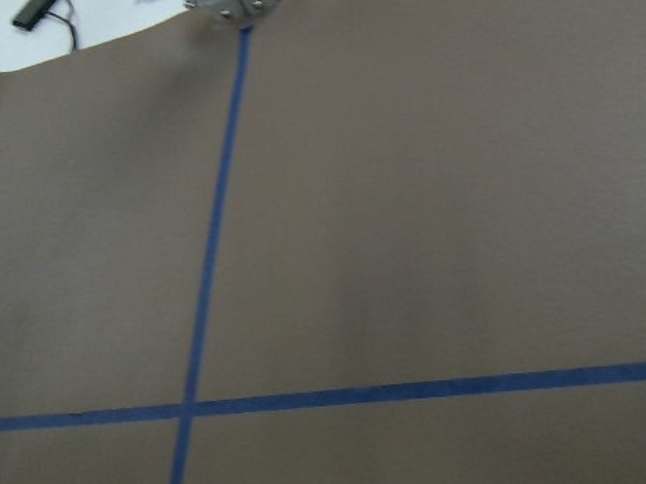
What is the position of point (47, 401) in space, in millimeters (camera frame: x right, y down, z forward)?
(-190, 111, 447)

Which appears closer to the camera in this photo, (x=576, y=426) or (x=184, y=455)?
(x=576, y=426)

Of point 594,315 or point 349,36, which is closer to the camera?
point 594,315

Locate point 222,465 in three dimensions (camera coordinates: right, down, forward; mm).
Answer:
(-62, 137, 388)

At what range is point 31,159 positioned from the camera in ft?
1.628

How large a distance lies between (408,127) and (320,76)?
0.072 metres

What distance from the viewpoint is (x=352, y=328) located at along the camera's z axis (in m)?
0.374

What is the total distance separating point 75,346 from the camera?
0.447 meters

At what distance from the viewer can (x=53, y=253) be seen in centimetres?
47.1

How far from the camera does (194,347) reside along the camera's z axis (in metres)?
0.411

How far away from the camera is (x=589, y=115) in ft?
1.137

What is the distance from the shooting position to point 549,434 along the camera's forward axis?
32.1 cm

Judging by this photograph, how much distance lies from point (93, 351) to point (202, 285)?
9.4 centimetres

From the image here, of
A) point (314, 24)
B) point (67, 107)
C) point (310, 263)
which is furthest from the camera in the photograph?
point (67, 107)

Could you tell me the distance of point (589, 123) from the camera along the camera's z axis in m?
0.346

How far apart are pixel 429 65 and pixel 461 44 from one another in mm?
22

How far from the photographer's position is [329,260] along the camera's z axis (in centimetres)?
38.8

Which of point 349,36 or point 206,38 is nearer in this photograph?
point 349,36

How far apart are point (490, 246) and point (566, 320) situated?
0.057 meters

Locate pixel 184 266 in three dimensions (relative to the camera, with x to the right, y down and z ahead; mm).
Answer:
(-91, 16, 426)

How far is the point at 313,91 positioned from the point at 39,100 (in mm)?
229

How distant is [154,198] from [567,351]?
285 millimetres

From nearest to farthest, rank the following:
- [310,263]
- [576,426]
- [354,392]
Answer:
1. [576,426]
2. [354,392]
3. [310,263]
